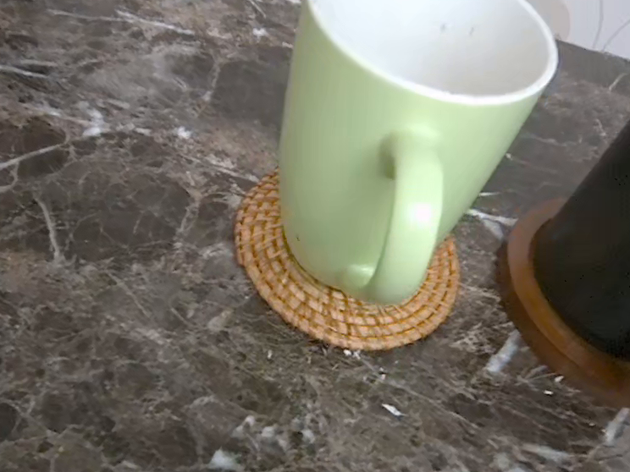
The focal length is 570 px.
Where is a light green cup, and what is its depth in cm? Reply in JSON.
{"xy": [426, 57], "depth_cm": 22.7}
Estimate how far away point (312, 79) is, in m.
0.18
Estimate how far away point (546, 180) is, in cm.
33.0
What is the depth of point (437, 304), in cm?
25.6
